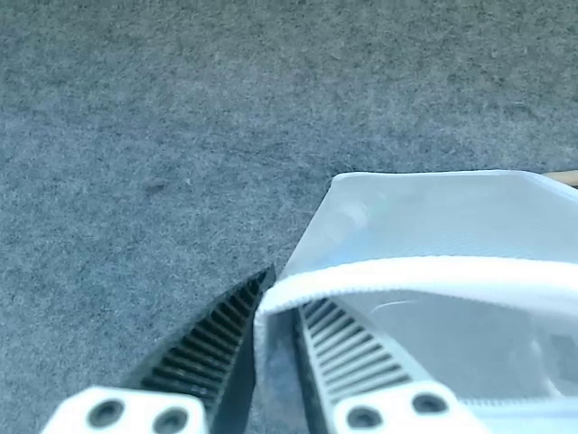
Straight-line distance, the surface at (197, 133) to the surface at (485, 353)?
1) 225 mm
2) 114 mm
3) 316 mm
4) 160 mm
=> 1)
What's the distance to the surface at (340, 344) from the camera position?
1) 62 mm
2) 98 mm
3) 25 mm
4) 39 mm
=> 2)
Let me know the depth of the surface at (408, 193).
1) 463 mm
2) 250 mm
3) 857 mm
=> 2)
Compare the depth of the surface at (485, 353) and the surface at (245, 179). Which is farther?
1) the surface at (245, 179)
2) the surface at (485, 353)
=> 1)
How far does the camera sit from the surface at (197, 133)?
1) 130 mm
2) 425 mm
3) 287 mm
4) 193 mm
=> 3)
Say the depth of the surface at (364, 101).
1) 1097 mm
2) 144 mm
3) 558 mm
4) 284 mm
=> 4)
